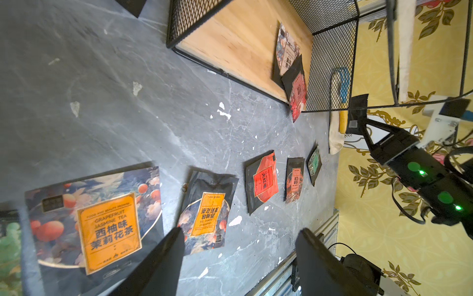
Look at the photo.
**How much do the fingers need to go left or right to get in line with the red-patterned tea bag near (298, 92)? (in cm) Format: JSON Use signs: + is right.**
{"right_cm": 11.3}

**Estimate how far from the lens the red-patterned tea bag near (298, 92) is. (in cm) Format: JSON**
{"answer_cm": 30.8}

